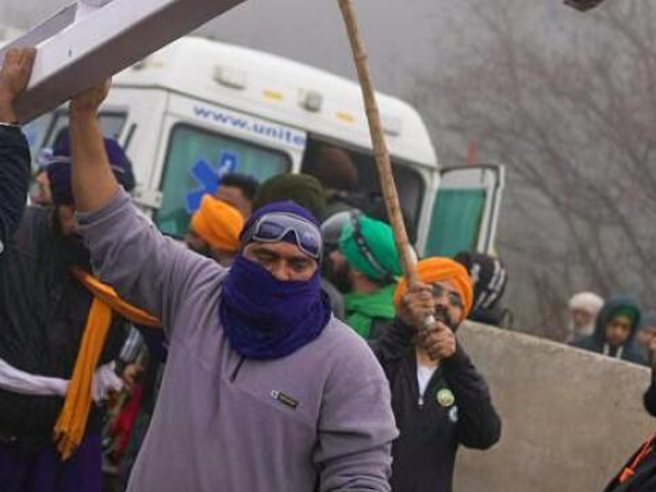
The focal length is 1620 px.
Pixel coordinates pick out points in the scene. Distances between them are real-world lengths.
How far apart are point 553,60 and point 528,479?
1364cm

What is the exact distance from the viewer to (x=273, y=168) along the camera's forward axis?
10572mm

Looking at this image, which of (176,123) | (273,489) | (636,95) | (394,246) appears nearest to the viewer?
(273,489)

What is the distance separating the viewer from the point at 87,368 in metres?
5.93

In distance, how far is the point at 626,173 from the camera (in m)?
18.9

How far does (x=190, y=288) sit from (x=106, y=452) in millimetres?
2721

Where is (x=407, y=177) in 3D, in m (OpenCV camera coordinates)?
(0.54, -0.47, 11.38)

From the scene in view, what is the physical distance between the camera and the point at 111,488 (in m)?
7.92

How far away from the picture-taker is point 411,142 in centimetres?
1144

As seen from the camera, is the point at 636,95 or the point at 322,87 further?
the point at 636,95

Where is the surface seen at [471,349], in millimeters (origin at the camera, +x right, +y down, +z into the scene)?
(602, 443, 7091)

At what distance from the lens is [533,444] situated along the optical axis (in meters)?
6.64

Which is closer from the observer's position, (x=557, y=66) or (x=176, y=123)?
(x=176, y=123)

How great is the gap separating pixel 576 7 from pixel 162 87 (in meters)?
7.29

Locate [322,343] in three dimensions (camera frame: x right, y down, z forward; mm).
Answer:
(-16, 254, 4228)

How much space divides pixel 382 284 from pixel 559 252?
550 inches

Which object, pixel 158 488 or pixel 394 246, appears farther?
pixel 394 246

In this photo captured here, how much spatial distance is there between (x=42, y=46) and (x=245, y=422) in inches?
43.6

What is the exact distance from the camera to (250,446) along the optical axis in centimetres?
412

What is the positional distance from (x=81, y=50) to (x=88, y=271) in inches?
86.7

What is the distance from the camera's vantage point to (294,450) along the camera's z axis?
13.5 feet

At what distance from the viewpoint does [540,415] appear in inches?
261

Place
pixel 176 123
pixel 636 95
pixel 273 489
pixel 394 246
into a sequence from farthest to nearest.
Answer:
pixel 636 95, pixel 176 123, pixel 394 246, pixel 273 489
